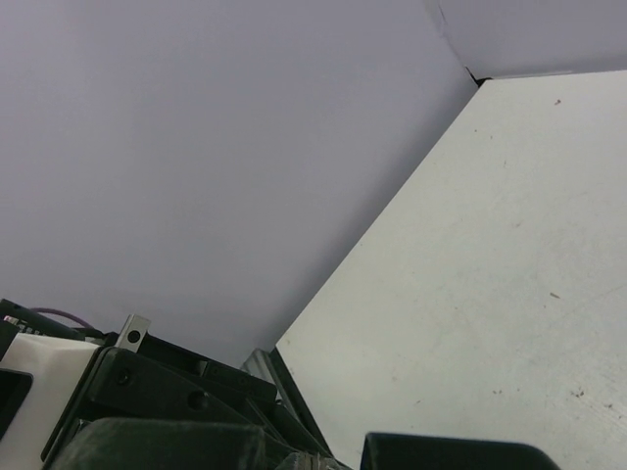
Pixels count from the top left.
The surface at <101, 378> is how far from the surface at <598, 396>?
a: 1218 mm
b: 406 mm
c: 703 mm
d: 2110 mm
b
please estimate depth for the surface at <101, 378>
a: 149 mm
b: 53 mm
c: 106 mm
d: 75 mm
a
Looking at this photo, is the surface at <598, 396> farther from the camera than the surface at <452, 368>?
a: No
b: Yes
a
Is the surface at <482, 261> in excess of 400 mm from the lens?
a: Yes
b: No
a
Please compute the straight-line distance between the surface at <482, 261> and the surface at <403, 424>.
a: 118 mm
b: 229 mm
b
